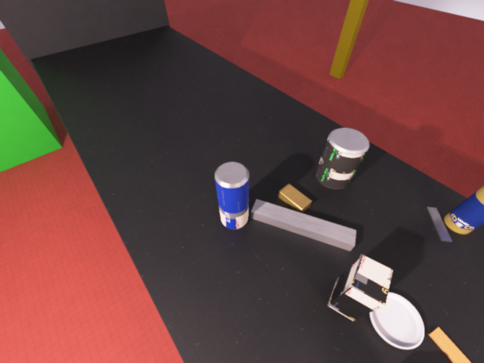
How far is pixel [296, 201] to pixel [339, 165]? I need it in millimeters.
about 105 mm
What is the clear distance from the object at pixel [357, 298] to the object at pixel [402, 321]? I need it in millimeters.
about 14 mm
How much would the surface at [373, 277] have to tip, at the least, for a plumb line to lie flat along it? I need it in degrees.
about 90°
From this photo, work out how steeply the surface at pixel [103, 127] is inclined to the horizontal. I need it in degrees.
about 0°
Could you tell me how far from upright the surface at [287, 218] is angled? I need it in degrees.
about 89°
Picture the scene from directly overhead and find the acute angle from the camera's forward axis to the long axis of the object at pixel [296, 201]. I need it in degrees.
about 41°
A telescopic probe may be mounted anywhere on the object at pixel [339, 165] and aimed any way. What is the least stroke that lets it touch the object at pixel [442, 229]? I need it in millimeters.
about 150 mm
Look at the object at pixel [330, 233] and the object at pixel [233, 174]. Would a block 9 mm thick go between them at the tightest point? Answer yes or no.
no
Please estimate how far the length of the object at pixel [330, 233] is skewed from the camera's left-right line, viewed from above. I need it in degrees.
about 21°
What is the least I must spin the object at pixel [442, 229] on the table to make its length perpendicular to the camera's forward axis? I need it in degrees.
about 83°
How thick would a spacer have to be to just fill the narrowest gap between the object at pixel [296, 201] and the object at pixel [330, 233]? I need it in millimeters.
about 11 mm
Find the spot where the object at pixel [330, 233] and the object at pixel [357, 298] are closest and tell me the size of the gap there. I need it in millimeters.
about 57 mm
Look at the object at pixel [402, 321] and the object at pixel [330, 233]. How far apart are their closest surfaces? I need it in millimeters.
about 75 mm
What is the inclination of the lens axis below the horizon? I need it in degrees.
about 51°
